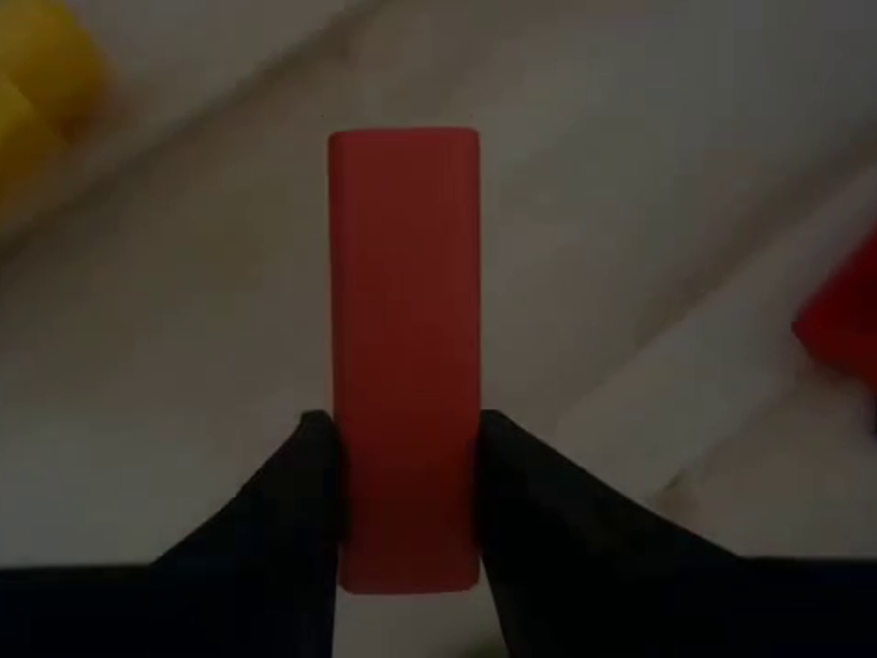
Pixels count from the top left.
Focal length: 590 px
How wide is the red bar where the fingers would close on it in inches? Round it.
Answer: It's about 1 inch across.
In the real world, how long is the red bar in inches? Round it.
Answer: About 3 inches, I think.
